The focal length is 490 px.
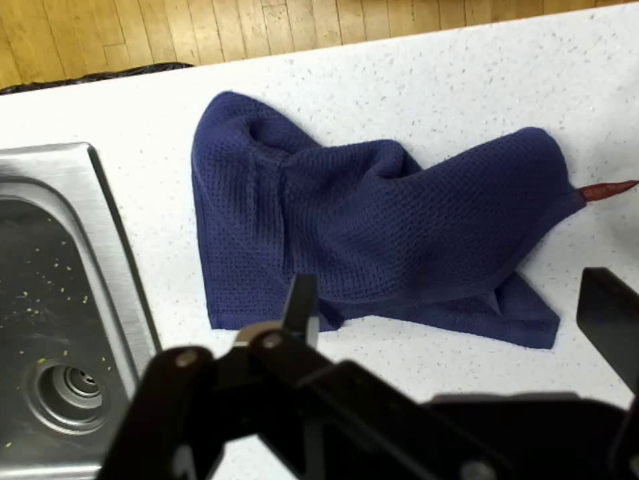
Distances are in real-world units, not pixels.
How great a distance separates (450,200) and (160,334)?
283 millimetres

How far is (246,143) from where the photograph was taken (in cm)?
32.5

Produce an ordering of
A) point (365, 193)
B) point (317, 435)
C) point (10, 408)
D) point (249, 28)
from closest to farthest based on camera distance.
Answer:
point (317, 435)
point (365, 193)
point (10, 408)
point (249, 28)

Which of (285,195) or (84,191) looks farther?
(84,191)

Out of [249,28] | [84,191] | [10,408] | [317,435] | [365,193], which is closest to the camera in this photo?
[317,435]

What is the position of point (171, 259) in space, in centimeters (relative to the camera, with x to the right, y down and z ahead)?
(-12.4, 1.6, 42.0)

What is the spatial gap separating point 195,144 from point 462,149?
7.66 inches

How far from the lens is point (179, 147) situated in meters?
0.386

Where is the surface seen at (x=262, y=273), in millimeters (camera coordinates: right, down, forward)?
(-46, 28, 405)

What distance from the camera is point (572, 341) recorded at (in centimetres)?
40.2

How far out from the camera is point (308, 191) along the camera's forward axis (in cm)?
35.4

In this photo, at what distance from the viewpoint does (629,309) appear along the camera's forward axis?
126mm

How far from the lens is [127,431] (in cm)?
9.1

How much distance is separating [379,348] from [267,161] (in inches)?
7.80

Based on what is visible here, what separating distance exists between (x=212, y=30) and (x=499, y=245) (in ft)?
3.444

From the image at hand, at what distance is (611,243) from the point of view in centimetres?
37.0

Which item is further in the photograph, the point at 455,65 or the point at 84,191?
the point at 84,191

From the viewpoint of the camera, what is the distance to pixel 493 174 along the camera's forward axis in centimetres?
33.2

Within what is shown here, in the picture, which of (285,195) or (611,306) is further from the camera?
(285,195)

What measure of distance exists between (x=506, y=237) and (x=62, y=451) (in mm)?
617

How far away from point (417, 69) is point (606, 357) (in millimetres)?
261

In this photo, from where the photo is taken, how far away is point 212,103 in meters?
0.363

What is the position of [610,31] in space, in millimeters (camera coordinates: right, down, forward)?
(200, -144, 322)
